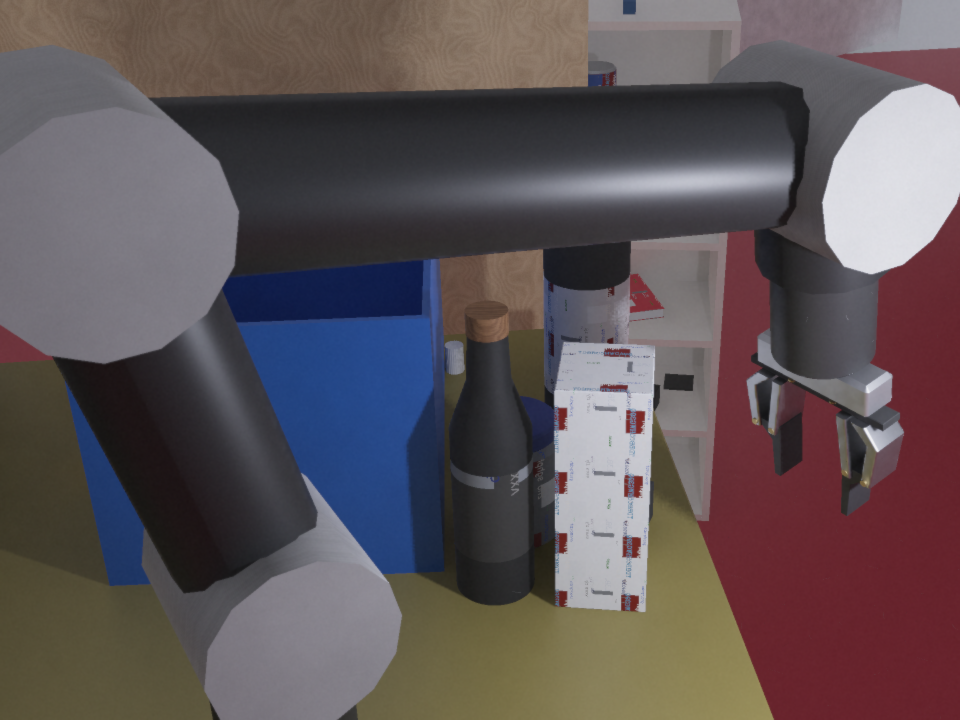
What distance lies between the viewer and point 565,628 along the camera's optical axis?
90.7cm

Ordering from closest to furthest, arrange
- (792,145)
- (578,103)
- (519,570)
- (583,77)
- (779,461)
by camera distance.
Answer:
1. (578,103)
2. (792,145)
3. (779,461)
4. (519,570)
5. (583,77)

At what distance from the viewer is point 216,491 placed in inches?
22.69

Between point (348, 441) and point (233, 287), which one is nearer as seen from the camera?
point (348, 441)

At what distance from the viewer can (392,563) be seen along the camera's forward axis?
0.965m

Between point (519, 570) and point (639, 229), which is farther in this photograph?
point (519, 570)

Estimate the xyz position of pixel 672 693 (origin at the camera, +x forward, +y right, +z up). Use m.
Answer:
(0.845, 0.130, -0.226)

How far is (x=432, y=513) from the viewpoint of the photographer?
943mm

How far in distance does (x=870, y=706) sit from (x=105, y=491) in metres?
1.547

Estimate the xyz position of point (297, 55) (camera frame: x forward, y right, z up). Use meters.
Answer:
(1.488, -0.218, 0.364)

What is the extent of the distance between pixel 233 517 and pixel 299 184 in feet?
0.536

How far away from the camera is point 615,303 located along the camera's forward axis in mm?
1074

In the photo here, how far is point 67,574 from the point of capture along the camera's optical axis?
0.982 m

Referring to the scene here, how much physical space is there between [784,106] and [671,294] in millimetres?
1890

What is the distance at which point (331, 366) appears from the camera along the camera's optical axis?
0.881 metres

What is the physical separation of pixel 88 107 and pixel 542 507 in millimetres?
578

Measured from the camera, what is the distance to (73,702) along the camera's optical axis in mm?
856

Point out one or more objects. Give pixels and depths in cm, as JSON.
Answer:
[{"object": "cap", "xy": [454, 357], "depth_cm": 123.9}, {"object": "bottle", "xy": [491, 468], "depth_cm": 87.4}]
